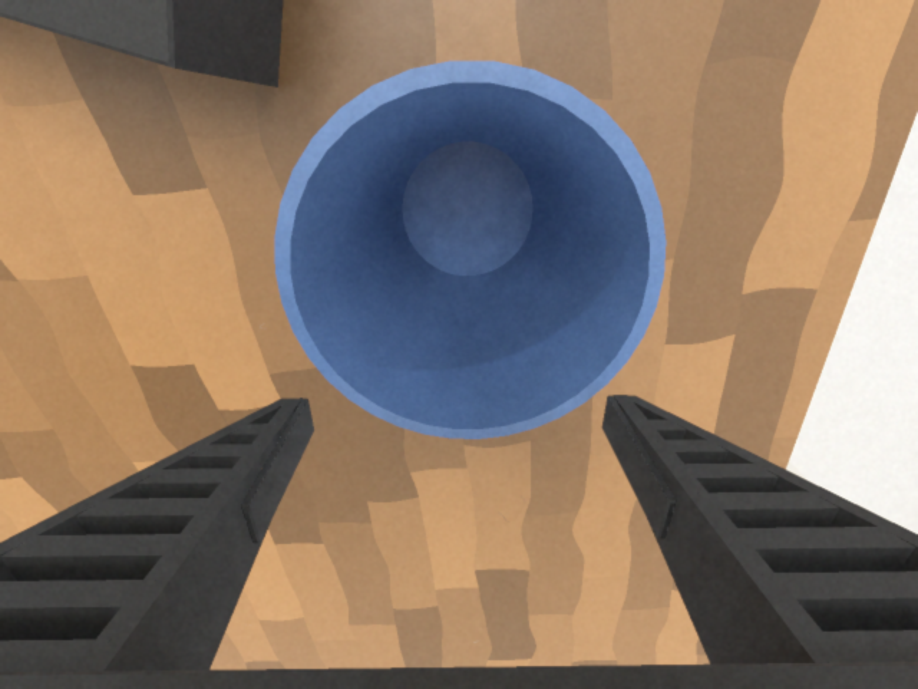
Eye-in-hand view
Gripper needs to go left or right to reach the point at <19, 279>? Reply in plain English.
Looks like left.
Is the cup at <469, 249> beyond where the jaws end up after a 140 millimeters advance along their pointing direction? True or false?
False
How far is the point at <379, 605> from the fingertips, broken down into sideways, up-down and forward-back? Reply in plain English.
Approximately 51 millimeters to the left, 224 millimeters down and 101 millimeters forward.
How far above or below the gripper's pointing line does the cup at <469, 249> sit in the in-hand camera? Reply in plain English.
Go 13 millimeters up.
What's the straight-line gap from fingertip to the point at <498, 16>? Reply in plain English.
About 126 millimeters straight-line.
